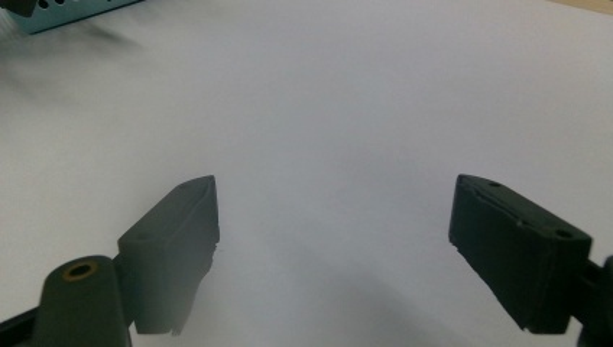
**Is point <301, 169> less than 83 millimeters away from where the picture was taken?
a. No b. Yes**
a

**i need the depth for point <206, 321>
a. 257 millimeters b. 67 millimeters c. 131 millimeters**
c

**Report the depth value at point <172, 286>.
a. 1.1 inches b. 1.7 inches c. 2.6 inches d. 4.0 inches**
c

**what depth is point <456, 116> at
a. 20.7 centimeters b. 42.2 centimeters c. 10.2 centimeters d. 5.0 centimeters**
a

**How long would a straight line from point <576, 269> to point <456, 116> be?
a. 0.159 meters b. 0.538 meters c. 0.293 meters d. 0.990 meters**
a

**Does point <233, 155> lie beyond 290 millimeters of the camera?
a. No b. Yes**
a

